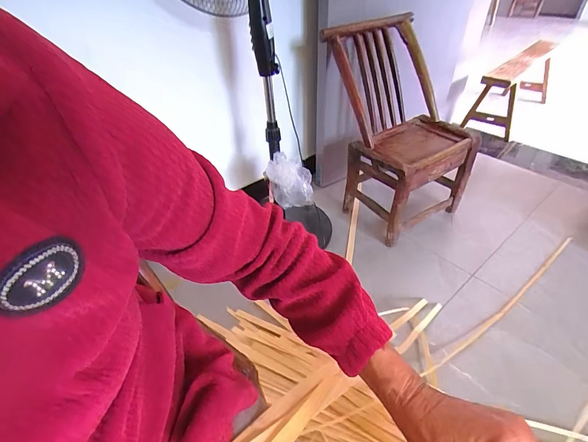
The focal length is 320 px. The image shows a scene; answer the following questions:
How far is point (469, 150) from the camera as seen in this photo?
42.89 inches

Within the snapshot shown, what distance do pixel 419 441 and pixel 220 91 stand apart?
3.569 feet

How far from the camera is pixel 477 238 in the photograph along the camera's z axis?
48.81 inches

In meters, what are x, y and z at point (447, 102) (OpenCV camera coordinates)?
(0.845, -0.649, 1.783)

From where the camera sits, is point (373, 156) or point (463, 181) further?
point (463, 181)

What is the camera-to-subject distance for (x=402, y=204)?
1.06m

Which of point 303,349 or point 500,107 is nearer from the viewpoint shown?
point 303,349

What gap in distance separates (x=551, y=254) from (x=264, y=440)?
3.880 feet

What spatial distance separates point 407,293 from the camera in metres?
1.00

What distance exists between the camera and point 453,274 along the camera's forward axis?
100.5cm

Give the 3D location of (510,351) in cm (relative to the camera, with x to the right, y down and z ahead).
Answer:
(57.6, 34.7, 86.3)

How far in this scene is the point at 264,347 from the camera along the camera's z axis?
85.3 cm

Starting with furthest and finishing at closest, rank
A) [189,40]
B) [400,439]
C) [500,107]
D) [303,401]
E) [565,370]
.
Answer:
[500,107] → [189,40] → [565,370] → [400,439] → [303,401]

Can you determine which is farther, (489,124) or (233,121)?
(489,124)

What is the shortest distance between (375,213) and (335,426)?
2.504 ft

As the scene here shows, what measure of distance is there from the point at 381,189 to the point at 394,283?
0.50 m

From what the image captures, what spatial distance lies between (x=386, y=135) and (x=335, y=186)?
34.0cm

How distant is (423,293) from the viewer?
97.9cm

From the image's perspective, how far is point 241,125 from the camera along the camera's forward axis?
117.5 cm

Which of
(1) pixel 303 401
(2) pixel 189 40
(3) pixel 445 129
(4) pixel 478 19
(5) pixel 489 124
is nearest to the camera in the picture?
(1) pixel 303 401

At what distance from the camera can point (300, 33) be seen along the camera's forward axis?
1.14m

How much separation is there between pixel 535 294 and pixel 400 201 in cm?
48.8

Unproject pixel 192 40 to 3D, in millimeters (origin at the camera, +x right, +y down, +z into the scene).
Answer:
(-305, -542, 976)
